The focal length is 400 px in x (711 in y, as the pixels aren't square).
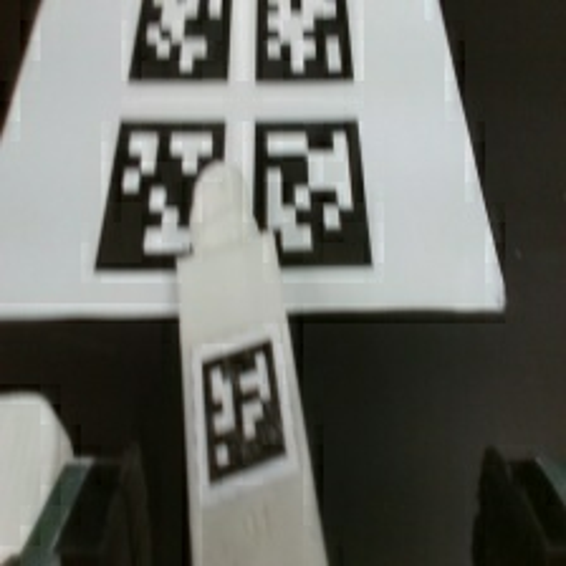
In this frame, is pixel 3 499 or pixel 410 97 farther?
pixel 410 97

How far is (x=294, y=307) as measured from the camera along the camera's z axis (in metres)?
0.15

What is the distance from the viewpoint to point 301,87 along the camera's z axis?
0.19 meters

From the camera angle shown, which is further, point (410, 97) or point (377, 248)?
point (410, 97)

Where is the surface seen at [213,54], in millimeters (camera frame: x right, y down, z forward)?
(-37, -64, 201)

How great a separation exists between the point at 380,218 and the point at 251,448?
9.0cm

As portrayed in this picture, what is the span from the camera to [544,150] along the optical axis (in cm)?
18.3

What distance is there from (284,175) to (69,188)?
91mm

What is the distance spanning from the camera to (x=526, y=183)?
0.577 ft

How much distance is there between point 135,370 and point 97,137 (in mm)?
73

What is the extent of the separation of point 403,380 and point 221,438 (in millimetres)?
70

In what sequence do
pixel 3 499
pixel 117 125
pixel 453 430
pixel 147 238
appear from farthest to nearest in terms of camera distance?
pixel 117 125
pixel 147 238
pixel 453 430
pixel 3 499

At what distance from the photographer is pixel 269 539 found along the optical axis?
0.09 m

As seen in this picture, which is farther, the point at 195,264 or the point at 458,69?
the point at 458,69

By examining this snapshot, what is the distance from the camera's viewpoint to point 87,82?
192 mm

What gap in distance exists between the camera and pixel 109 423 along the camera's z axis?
5.32 inches

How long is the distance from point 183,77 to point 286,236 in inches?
2.95

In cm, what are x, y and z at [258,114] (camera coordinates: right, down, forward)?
(-1.3, -4.3, 18.7)

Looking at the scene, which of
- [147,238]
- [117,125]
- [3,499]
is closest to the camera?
[3,499]

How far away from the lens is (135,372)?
0.465 feet

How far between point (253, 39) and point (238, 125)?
0.120ft

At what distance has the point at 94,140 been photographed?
0.18 metres

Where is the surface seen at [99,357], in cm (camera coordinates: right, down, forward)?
(-6.7, 1.6, 14.3)
